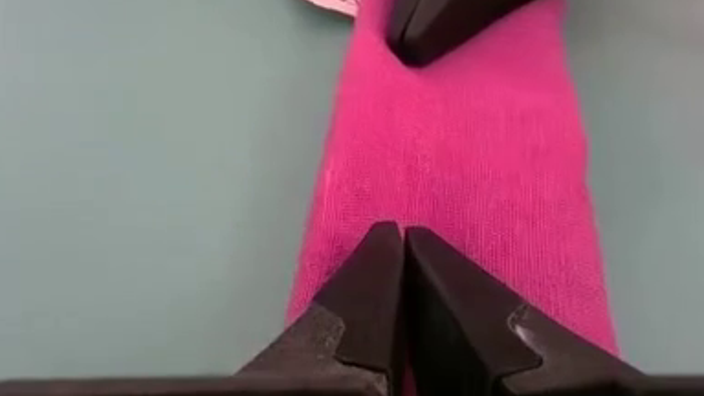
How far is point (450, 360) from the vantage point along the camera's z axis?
7.8 centimetres

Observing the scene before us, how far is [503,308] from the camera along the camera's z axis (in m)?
0.074

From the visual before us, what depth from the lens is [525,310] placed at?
7.4 centimetres

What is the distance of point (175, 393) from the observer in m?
0.036

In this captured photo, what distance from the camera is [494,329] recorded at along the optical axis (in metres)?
0.069

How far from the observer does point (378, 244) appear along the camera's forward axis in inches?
3.84

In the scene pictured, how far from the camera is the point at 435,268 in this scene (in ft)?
0.288
